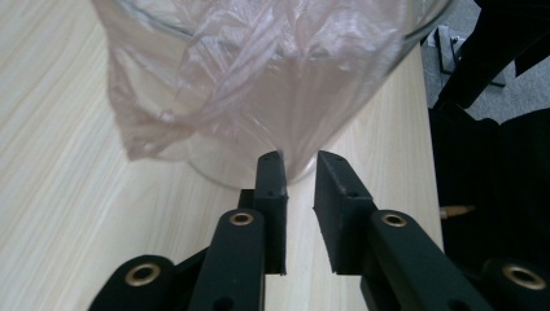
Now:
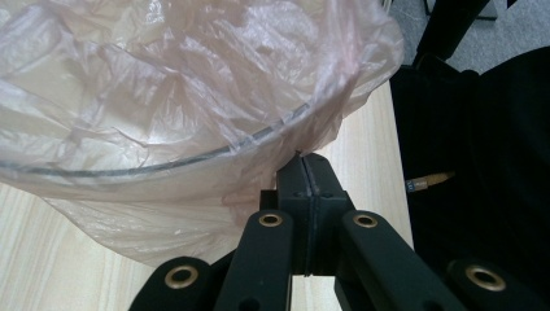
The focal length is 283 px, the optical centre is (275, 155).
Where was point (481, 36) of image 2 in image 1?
[490, 100]
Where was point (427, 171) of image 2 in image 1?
[447, 202]
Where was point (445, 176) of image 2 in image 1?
[465, 209]
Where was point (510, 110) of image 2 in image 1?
[534, 153]
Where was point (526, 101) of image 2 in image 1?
[549, 147]
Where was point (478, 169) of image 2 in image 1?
[499, 204]
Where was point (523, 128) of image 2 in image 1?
[547, 170]
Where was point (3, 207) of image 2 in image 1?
[70, 161]
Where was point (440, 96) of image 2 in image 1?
[463, 136]
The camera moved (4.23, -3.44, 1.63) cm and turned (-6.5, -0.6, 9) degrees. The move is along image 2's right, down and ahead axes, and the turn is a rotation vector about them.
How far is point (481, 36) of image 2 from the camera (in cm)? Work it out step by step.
Same point in image 1: (490, 100)
Lens distortion: small
Corrected for the turn = (490, 100) rotated by (6.5, 0.6, -9) degrees = (488, 30)
Parallax in x = 488 - 481 = 7 px, too small to triangulate
Depth by eye ~ 115.1 cm
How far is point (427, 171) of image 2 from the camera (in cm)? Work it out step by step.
Same point in image 1: (447, 202)
Lens distortion: small
Corrected for the turn = (447, 202) rotated by (6.5, 0.6, -9) degrees = (453, 142)
Parallax in y = 142 - 171 = -29 px
Pixels from centre = 142 - 155 = -13 px
Depth = (focal length * move down - pixels from centre * move ahead) / parallax = (283 * (-3.44) - (-13) * 1.63) / (-29) = (-973.52 - (-21.19)) / (-29) = -952.33 / (-29) = 32.8 cm
